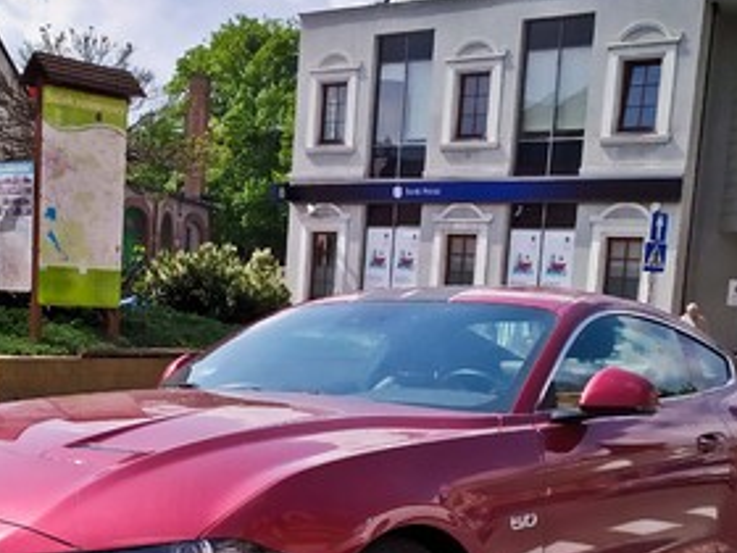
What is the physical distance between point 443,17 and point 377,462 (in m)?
29.9

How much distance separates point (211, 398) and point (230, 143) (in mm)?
51281

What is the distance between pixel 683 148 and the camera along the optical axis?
28.8 meters

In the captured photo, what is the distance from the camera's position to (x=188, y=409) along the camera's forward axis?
3626mm

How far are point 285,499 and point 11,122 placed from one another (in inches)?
778

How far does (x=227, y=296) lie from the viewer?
1579 centimetres

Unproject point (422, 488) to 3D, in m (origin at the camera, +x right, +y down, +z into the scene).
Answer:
(0.15, 0.60, 3.15)

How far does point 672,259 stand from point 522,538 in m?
26.7

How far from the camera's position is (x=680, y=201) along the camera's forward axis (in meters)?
28.9

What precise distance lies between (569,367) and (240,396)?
119 cm

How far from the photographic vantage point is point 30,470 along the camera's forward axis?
116 inches

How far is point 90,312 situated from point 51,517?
1082cm

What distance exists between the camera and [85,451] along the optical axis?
3066mm

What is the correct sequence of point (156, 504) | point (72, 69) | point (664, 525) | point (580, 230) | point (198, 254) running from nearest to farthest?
point (156, 504) → point (664, 525) → point (72, 69) → point (198, 254) → point (580, 230)

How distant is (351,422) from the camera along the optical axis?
11.2 ft

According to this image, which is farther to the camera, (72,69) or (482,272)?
(482,272)

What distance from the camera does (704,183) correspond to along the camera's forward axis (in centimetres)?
2953

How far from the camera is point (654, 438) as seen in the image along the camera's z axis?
4248mm

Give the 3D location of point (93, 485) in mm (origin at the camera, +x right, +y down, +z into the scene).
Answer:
(-704, 534, 2782)

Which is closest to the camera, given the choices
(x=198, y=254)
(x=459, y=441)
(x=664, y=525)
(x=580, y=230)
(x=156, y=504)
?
(x=156, y=504)

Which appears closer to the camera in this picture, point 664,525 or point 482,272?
point 664,525

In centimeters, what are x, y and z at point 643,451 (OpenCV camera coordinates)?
(100, 65, 415)

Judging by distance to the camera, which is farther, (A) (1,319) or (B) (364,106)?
(B) (364,106)
